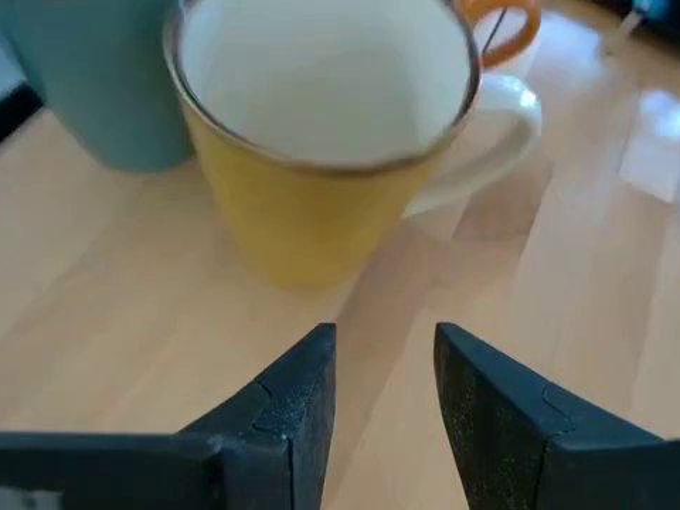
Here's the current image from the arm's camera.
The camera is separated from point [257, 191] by 14 cm.
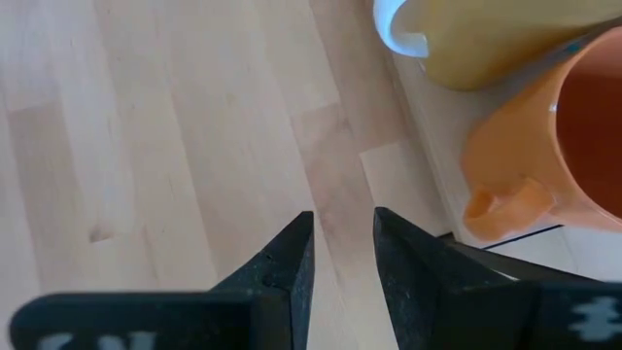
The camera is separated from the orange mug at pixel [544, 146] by 13 cm.
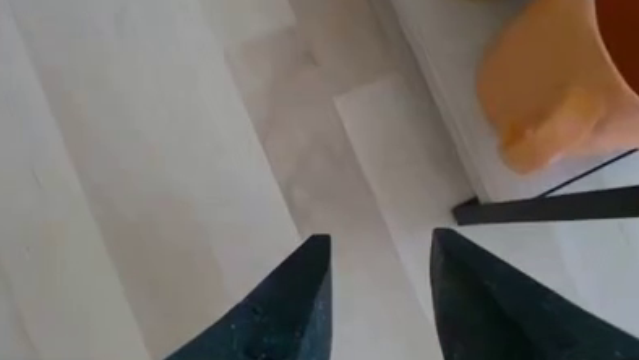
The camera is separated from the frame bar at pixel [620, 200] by 18 cm.
